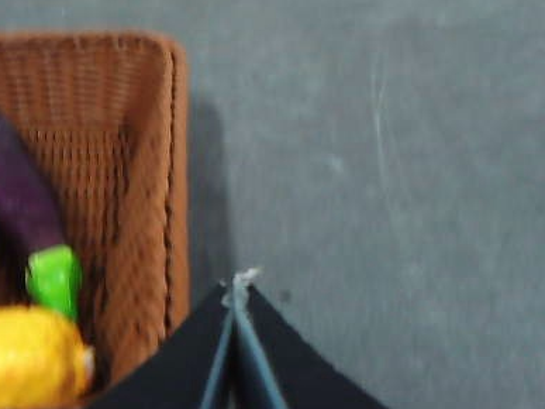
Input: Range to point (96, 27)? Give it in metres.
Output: 0.553 metres
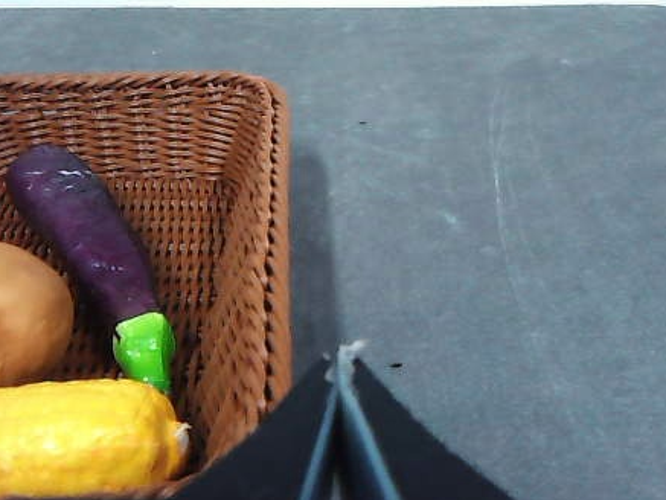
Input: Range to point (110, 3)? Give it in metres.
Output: 0.689 metres
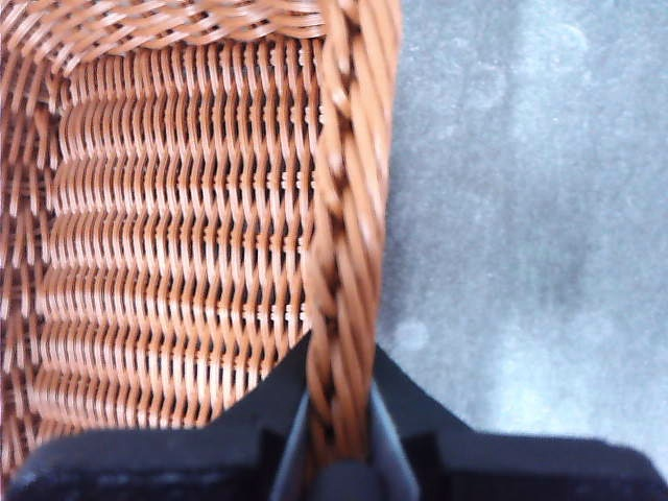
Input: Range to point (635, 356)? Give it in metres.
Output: 0.137 metres
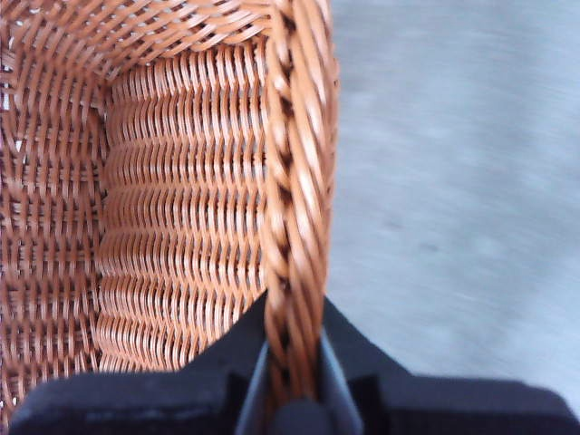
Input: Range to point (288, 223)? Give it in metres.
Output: 0.090 metres
